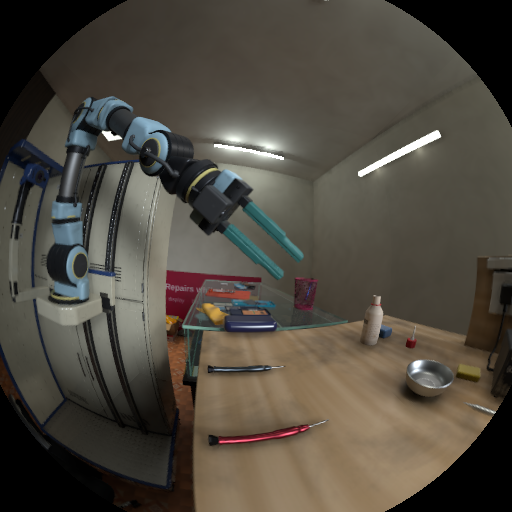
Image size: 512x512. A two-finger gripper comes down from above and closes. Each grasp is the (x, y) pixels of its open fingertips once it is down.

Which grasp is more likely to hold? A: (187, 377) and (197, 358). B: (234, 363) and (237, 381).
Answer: B

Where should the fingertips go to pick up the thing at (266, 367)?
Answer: [[242, 383], [245, 361]]

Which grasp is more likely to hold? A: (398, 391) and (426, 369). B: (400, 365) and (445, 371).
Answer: A

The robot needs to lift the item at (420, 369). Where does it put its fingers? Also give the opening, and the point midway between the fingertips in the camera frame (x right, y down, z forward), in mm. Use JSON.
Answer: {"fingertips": [[399, 378], [448, 395]], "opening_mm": 90, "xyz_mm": [226, 178, 100]}

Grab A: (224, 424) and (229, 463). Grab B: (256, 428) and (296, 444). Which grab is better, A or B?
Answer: A

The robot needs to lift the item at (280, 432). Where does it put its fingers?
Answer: [[269, 425], [279, 449]]

